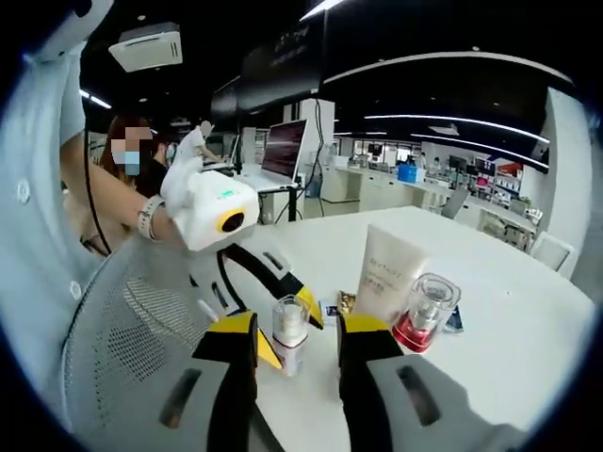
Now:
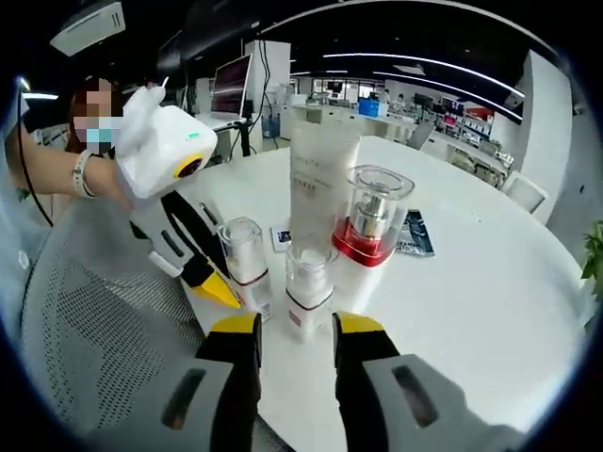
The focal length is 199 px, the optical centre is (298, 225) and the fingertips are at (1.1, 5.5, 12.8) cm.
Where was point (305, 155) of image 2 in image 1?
[379, 260]
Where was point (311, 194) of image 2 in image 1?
[378, 291]
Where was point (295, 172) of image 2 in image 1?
[366, 272]
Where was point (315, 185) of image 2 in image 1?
[384, 286]
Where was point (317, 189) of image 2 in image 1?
[385, 290]
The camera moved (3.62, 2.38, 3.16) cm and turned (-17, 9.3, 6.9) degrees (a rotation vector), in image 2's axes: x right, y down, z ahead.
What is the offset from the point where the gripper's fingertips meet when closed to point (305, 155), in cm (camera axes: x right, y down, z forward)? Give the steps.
Match in image 1: (379, 260)
Lens distortion: too large to triangulate
Estimated depth ≈ 13.3 cm
Right of the camera = (x - centre x) × depth / focal length = (305 - 298) × 13.3 / 199 = 0.5 cm
Down from the camera = (y - centre y) × depth / focal length = (155 - 225) × 13.3 / 199 = -4.7 cm
Offset = (right, down, depth) - fingertips = (0.5, -4.7, 13.3) - (1.1, 5.5, 12.8) = (-0.6, -10.2, 0.5) cm
Between the fingers? no
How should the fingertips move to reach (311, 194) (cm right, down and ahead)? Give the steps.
Match in image 1: (378, 291)
Lens distortion: too large to triangulate
Estimated depth ≈ 14.0 cm
Right of the camera = (x - centre x) × depth / focal length = (311 - 298) × 14.0 / 199 = 0.9 cm
Down from the camera = (y - centre y) × depth / focal length = (194 - 225) × 14.0 / 199 = -2.2 cm
Offset = (right, down, depth) - fingertips = (0.9, -2.2, 14.0) - (1.1, 5.5, 12.8) = (-0.2, -7.7, 1.2) cm
Between the fingers? no
